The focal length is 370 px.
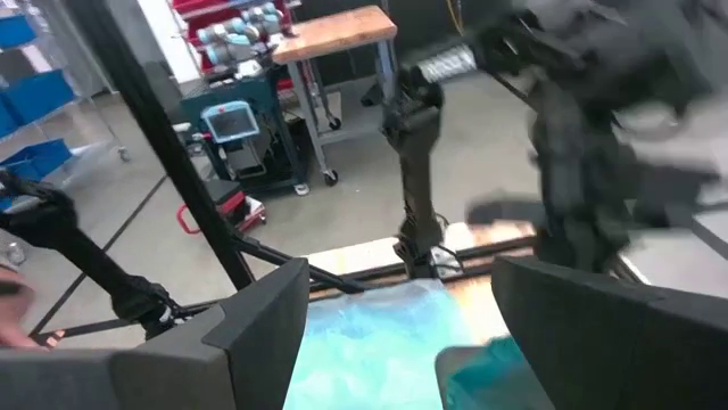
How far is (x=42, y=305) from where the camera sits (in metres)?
2.425

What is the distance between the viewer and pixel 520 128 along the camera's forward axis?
2.888 m

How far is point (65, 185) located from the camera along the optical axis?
12.225 feet

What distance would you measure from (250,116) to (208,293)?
113.6 cm

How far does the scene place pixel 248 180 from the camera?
9.354 ft

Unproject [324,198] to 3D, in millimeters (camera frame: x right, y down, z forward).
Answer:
(-296, -64, 2657)

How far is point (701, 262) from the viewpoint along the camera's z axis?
1.564 m

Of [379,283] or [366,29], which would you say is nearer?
[379,283]

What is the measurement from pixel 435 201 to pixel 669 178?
2.150 m

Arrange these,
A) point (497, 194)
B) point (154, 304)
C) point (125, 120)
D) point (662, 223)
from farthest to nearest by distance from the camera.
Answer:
point (125, 120), point (497, 194), point (154, 304), point (662, 223)

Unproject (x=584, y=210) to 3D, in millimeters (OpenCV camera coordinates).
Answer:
(164, 2, 274)

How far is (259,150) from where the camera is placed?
110.26 inches

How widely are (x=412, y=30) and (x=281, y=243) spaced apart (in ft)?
11.192

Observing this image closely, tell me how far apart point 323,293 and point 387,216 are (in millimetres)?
1527

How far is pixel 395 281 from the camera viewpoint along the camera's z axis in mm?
814

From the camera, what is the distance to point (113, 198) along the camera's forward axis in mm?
3472

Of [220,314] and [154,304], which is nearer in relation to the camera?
[220,314]

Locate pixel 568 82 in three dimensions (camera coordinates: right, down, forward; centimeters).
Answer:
(15.8, -9.7, 28.4)

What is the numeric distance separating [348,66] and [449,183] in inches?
84.52

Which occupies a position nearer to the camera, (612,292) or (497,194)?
(612,292)

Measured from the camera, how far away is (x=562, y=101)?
11.45 inches

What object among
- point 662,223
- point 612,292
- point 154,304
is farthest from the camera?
point 154,304

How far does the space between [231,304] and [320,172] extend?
2.952 m
